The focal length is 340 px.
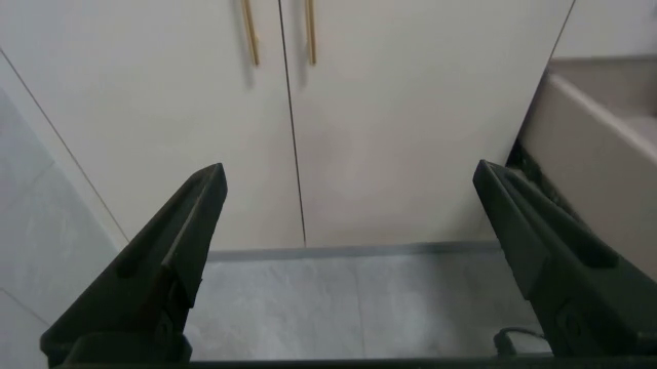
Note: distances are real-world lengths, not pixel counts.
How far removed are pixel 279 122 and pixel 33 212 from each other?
43.3 cm

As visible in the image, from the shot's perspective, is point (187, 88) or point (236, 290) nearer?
point (187, 88)

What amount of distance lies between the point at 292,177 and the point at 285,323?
1.108 feet

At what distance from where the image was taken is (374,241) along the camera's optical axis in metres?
0.750

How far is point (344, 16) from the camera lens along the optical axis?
0.439 meters

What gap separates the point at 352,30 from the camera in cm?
45.1

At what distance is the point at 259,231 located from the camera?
71.1 cm

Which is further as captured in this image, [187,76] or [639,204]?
[187,76]

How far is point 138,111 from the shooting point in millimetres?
517

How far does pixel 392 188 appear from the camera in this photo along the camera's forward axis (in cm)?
64.5

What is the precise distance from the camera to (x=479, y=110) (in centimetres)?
54.1

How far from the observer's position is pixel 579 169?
467 millimetres

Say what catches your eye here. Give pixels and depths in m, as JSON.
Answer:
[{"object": "cabinet doors", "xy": [412, 113], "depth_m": 0.539}]

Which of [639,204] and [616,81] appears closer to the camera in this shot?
[639,204]

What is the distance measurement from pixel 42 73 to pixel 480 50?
636 mm

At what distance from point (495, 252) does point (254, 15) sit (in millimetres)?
791

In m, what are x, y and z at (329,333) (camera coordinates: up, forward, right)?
(-0.313, 0.713, 0.005)

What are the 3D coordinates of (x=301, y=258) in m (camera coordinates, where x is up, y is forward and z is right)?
(-0.181, 0.856, -0.065)
